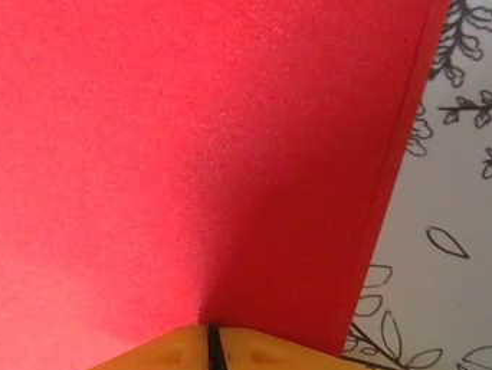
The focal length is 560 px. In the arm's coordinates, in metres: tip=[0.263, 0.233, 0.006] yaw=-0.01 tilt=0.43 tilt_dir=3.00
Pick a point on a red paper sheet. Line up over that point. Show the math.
Red paper sheet: at (130, 26)
Spot straight below the gripper: (220, 352)
Error right in the image: about -0.011 m
Error up in the image: about 0.054 m
Image right, in the arm's axes = (cos(yaw), sin(yaw)) = (cos(-0.01), sin(-0.01)) = (1.000, -0.010)
Image up, in the arm's axes = (-sin(yaw), cos(yaw)) = (0.010, 1.000)
Move = error right * image right + error up * image up = -0.011 * (1.000, -0.010) + 0.054 * (0.010, 1.000) = (-0.010, 0.054) m
Target = tip + move = (0.263, 0.233) + (-0.010, 0.054) = (0.253, 0.287) m
Length of the move = sqrt((-0.010)^2 + 0.054^2) = 0.055 m
Already lined up (within 0.02 m)? 0.055 >= 0.02, so no
